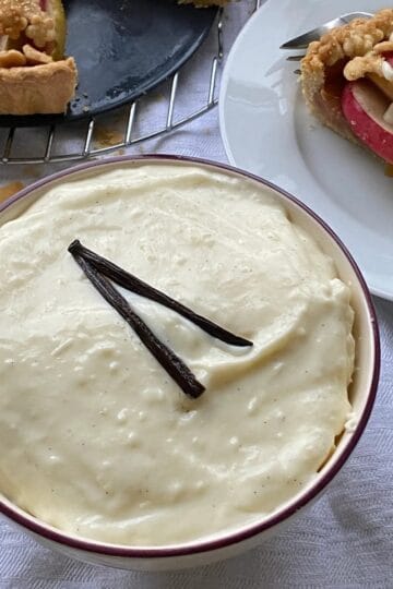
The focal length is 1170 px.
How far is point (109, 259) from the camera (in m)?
0.476
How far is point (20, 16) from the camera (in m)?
0.670
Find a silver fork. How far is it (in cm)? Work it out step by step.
Location: (319, 33)
Opposite edges: (280, 48), (369, 12)
Span in the image = √((369 - 280)² + (48 - 12)²) = 96 px
Actual span ≈ 5.6 cm
Distance = focal length × actual span / span in the image = 1170 × 5.6 / 96 = 68.2 cm
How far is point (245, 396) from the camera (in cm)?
45.1
